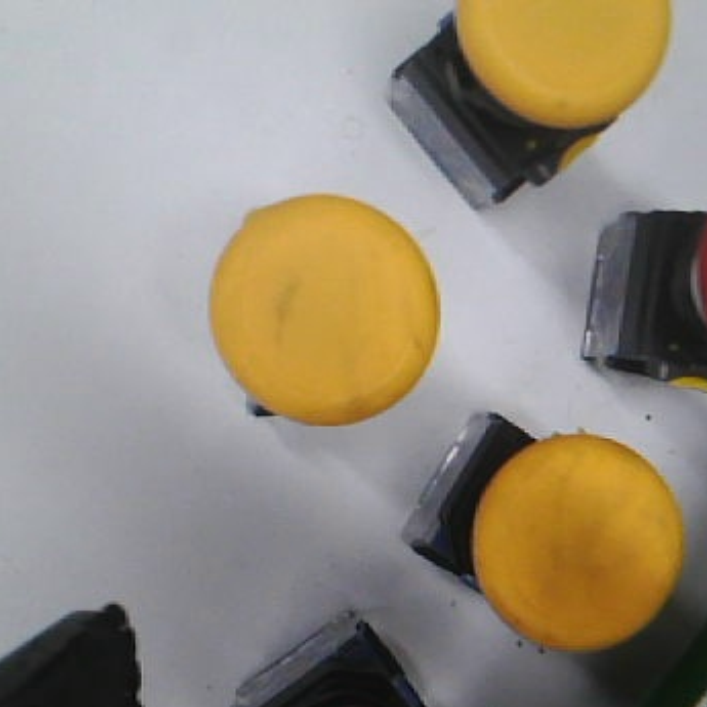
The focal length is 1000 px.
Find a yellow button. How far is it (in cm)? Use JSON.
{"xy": [322, 285], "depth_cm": 16.4}
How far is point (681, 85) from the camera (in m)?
0.253
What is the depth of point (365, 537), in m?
0.241
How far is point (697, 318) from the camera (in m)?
0.195
